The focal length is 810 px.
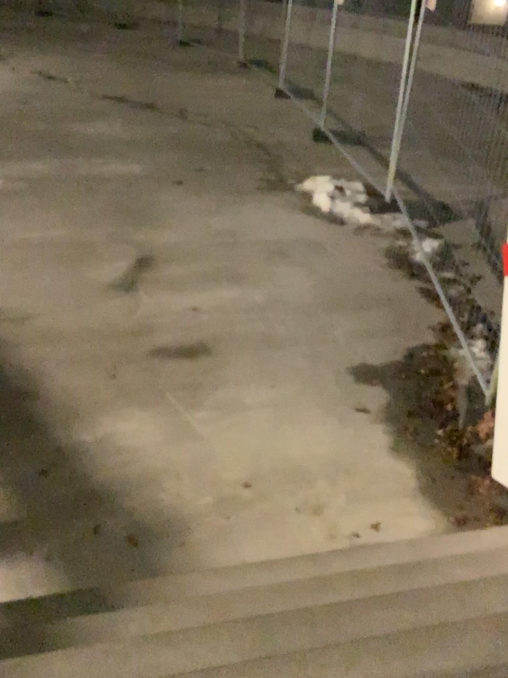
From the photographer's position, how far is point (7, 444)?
3.81 m

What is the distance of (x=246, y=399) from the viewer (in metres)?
4.35

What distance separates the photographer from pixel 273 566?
9.85 feet

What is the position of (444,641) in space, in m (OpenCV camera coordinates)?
(0.47, 0.75, 2.05)

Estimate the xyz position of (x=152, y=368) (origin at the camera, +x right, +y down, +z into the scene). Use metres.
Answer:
(-0.57, 0.17, 4.55)

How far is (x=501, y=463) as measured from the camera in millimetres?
3684

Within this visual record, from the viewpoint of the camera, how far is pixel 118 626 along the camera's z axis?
2.41 metres

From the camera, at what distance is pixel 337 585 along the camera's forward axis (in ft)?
8.77

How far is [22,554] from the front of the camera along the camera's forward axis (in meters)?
3.14

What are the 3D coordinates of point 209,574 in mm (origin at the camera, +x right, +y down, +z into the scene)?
(-164, 851, 2973)

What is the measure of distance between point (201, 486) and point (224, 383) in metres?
0.92

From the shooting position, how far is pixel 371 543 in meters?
3.27

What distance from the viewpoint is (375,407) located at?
437 cm
